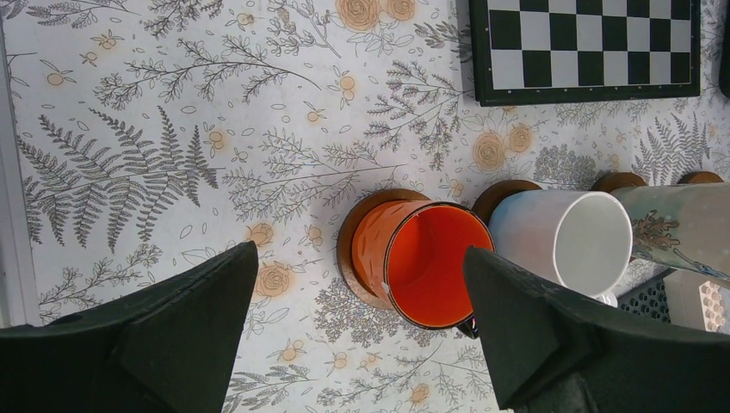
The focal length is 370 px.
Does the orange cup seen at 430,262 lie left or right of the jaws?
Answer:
right
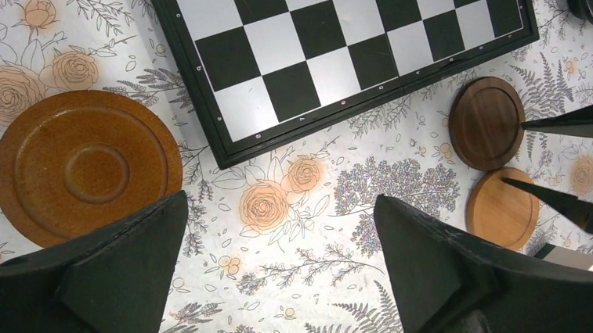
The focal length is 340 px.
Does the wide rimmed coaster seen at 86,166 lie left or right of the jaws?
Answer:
left
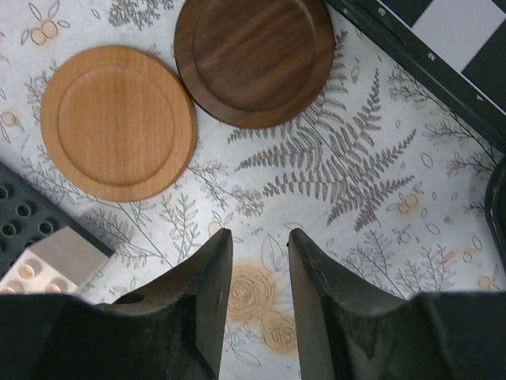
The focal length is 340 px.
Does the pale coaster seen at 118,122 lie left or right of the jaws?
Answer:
left
